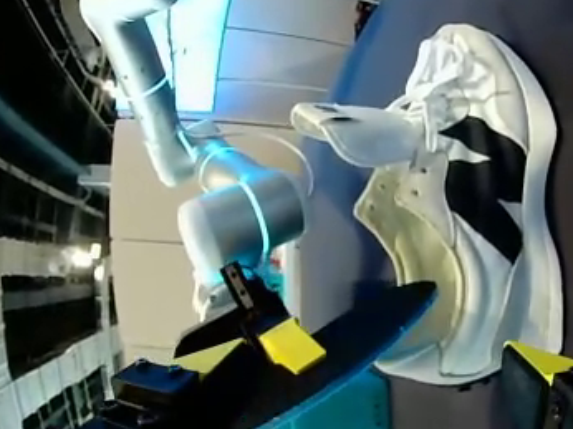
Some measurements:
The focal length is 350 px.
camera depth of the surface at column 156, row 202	88.9 inches.
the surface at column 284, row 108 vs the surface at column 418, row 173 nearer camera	The surface at column 418, row 173.
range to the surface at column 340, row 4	100.1 inches.
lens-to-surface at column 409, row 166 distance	7.8 inches.
